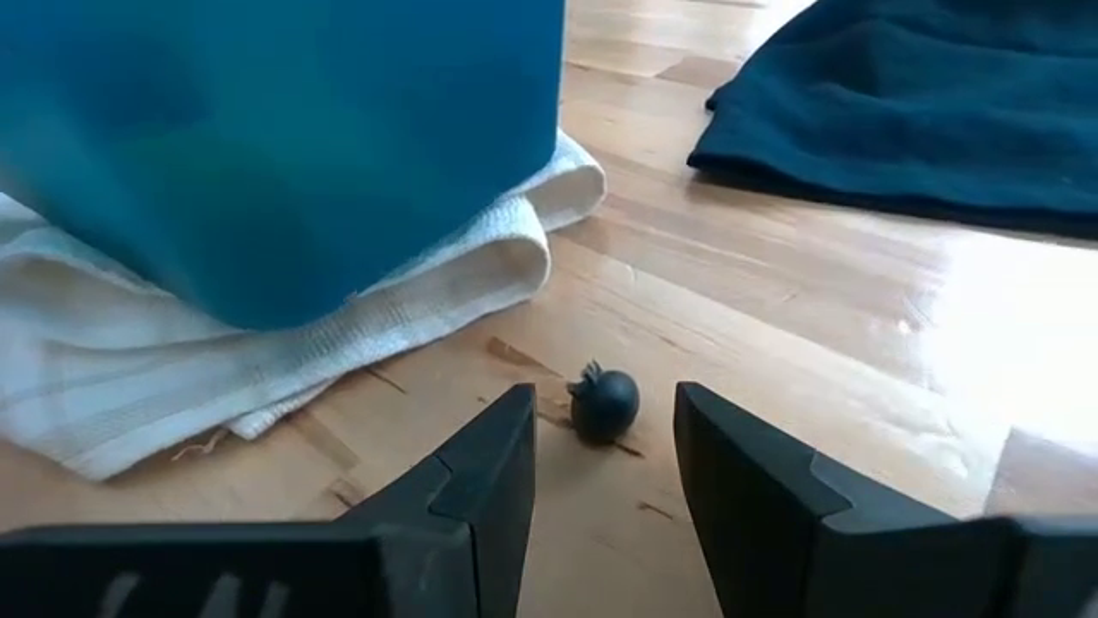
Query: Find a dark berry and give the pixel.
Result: x=604, y=400
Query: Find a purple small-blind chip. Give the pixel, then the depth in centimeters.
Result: Not in view
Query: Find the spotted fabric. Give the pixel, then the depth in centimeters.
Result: No spotted fabric in this image
